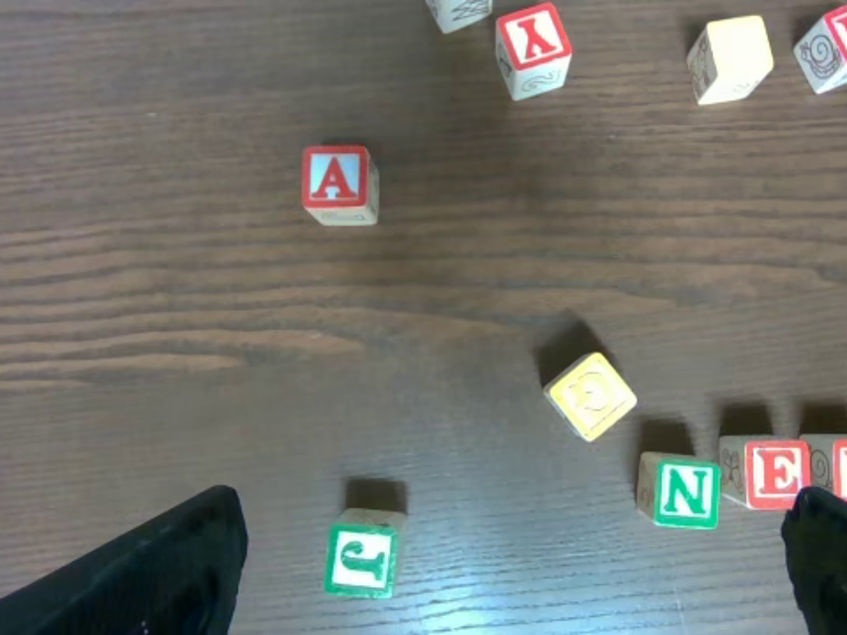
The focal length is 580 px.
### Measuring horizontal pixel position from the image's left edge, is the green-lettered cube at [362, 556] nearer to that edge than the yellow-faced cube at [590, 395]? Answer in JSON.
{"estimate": "yes"}

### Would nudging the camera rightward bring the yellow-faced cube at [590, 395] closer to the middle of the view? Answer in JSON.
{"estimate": "yes"}

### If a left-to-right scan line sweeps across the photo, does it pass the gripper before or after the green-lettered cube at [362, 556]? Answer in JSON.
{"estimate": "after"}

